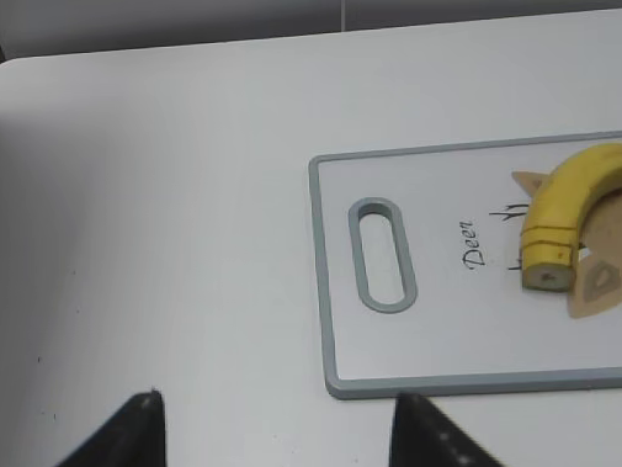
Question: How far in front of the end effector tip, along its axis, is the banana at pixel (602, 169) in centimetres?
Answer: I'd say 32.9 cm.

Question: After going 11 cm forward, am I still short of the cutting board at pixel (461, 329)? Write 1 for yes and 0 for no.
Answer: 1

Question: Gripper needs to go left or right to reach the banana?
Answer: Right, judging by the image.

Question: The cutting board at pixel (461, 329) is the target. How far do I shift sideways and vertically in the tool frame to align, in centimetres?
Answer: You'd move 12.3 cm to the right and 9.8 cm down.

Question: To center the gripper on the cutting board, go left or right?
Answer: Pretty sure it's right.

